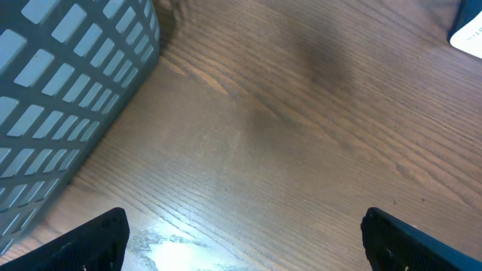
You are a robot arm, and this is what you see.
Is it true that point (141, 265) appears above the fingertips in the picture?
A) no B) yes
A
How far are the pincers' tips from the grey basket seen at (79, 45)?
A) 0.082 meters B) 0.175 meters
B
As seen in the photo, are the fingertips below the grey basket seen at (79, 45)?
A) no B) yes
B
